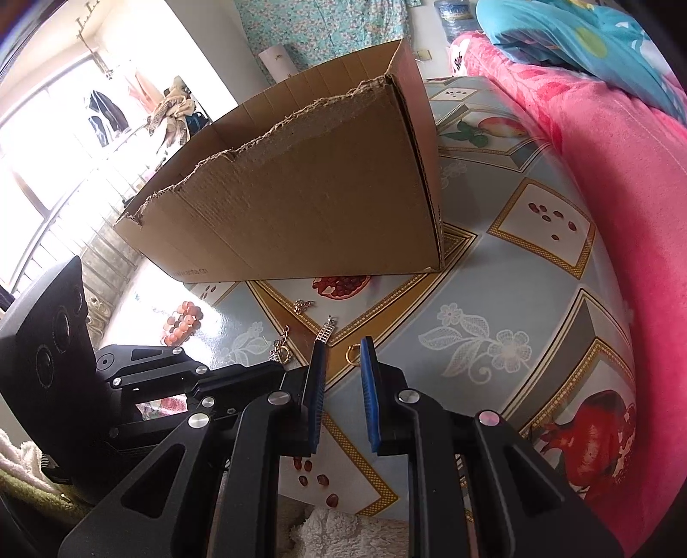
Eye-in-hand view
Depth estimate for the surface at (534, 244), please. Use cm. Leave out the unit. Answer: 12.4
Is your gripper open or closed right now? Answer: Slightly open
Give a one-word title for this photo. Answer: Jewelry
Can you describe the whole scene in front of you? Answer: My black gripper is reaching over a table covered with a shiny grey cloth printed with fruit, flowers and gold-edged frames. A few small pieces of jewelry and a loop of pinkish-orange beads lie in front of a brown cardboard box with a torn edge. There is bright pink fabric along the right side, and clothes hang near a railing in the bright area on the left.
